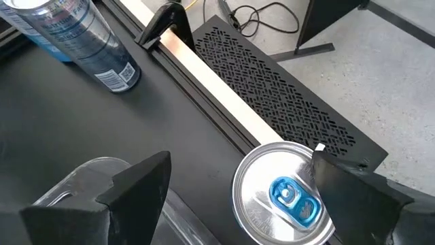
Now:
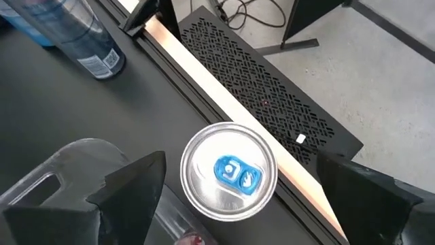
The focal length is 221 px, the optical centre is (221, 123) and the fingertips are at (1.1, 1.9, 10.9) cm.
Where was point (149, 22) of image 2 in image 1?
[163, 34]
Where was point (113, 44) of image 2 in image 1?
[128, 58]
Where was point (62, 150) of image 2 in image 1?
[78, 169]
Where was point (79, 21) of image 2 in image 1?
[97, 37]
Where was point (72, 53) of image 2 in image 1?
[89, 68]
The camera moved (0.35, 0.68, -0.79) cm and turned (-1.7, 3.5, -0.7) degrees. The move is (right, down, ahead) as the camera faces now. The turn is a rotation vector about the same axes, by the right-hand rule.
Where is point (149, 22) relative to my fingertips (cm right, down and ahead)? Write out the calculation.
In image 1: (163, 34)
Lens distortion: small
Corrected for the turn = (163, 34) rotated by (1.7, -3.5, 0.7) degrees = (149, 24)
Disparity in y = 24 - 22 = 2 px, too small to triangulate
Depth by eye: about 29.5 cm
Right of the camera = (x - centre x) * depth / focal length = (149 - 221) * 29.5 / 221 = -9.6 cm
Down from the camera = (y - centre y) * depth / focal length = (22 - 123) * 29.5 / 221 = -13.5 cm
From the fingertips = (right, down, depth) - fingertips = (-9.6, -13.5, 29.5) - (1.1, 1.9, 10.9) = (-10.7, -15.4, 18.6) cm
If I closed now, would that point be between the fingertips? no
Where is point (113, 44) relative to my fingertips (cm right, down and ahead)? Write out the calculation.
In image 1: (128, 58)
Lens distortion: small
Corrected for the turn = (128, 58) rotated by (1.7, -3.5, 0.7) degrees = (112, 48)
Disparity in y = 48 - 44 = 4 px, too small to triangulate
Depth by eye: about 25.8 cm
Right of the camera = (x - centre x) * depth / focal length = (113 - 221) * 25.8 / 221 = -12.6 cm
Down from the camera = (y - centre y) * depth / focal length = (44 - 123) * 25.8 / 221 = -9.2 cm
From the fingertips = (right, down, depth) - fingertips = (-12.6, -9.2, 25.8) - (1.1, 1.9, 10.9) = (-13.7, -11.1, 14.9) cm
If I closed now, would that point be between the fingertips? no
